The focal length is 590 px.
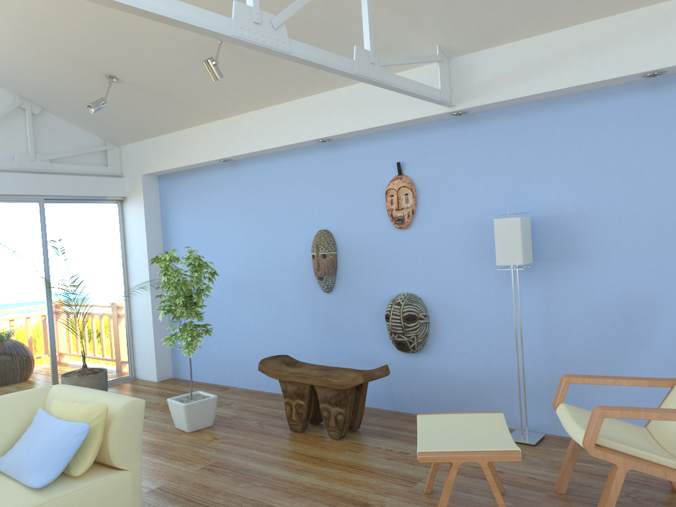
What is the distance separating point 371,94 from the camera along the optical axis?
4347mm

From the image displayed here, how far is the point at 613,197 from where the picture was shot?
356cm

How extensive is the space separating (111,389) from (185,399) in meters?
1.83

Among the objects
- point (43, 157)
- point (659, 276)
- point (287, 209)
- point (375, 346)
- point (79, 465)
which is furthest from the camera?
point (43, 157)

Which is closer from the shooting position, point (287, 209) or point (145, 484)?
point (145, 484)

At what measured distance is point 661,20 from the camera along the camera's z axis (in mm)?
3180

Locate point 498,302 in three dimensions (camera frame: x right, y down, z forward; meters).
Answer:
(1.11, 0.34, 4.06)

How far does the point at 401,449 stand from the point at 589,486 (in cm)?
116

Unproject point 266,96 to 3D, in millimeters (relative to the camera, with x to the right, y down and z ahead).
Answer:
(-590, -1297, 4821)

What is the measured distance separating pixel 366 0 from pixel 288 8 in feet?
2.25

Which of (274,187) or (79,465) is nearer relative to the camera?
(79,465)

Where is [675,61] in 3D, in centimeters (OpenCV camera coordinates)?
(181, -103, 315)

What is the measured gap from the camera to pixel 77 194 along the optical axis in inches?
233

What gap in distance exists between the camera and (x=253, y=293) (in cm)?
553

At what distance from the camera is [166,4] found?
2147 mm

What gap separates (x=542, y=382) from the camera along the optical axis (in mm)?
3900

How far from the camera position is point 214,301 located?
19.3 feet

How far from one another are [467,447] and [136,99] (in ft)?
13.8

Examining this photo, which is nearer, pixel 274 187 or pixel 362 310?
pixel 362 310

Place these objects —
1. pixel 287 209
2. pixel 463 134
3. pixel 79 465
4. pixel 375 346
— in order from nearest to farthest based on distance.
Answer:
pixel 79 465
pixel 463 134
pixel 375 346
pixel 287 209

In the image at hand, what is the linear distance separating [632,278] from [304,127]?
267cm

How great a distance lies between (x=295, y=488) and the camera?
3.30 m

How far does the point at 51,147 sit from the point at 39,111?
1.16 feet
